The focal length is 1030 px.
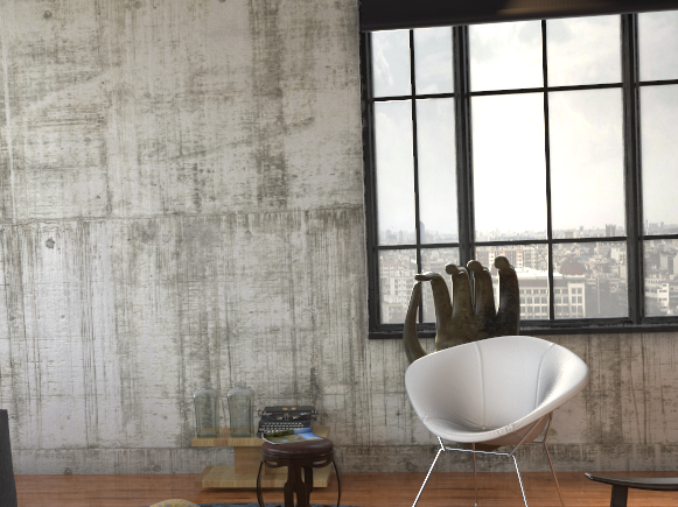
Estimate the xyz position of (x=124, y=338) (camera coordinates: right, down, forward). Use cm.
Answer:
(-155, 61, 733)

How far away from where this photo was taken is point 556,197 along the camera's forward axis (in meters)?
7.26

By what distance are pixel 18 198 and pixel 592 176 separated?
4047 mm

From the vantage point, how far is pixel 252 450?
6900 mm

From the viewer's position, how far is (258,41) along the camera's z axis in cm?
727

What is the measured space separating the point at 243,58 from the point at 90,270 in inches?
73.4

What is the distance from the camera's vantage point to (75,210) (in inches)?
289

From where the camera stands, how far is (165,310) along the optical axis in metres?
7.32

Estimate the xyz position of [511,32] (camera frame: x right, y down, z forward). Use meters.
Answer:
(1.17, -1.51, 7.28)

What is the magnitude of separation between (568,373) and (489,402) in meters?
0.62

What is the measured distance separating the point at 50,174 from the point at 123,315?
45.3 inches

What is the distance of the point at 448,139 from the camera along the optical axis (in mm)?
7306

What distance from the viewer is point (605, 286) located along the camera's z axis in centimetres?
725

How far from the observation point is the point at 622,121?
23.8 ft

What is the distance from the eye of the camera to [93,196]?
7342mm

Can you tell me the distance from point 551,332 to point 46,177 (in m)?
3.71

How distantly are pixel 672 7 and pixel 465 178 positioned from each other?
1698 mm

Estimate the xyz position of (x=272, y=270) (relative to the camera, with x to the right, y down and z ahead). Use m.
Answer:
(-0.47, 0.12, 7.27)
